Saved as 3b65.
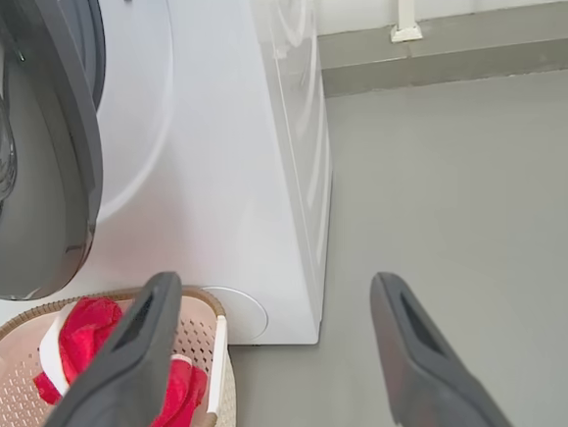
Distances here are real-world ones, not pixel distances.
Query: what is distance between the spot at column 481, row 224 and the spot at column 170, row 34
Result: Best guess: 58.4cm.
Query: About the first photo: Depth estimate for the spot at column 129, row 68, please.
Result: 43.0cm or so.
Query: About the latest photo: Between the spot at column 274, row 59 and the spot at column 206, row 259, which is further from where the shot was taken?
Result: The spot at column 206, row 259, it's more distant.
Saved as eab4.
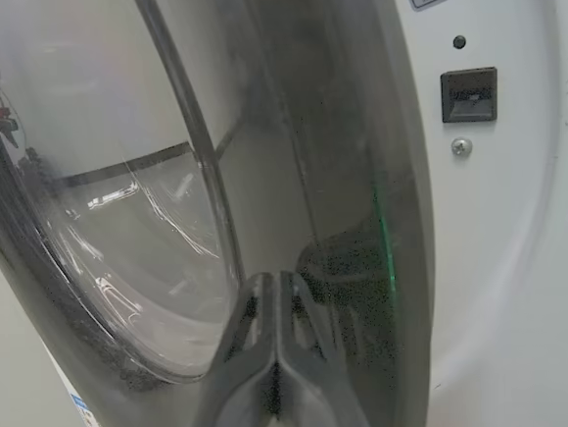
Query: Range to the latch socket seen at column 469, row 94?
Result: I'd say 21.7cm.
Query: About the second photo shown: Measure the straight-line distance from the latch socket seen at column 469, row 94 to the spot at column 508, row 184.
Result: 4.4cm
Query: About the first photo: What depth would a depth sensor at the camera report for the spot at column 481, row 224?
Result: Close to 78.8cm.
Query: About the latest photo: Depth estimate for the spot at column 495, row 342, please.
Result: I'd say 24.6cm.
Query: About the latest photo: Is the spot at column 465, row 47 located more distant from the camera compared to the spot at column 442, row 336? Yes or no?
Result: no
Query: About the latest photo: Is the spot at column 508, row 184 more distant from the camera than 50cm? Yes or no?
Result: no
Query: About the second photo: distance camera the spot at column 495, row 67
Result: That's 20.7cm.
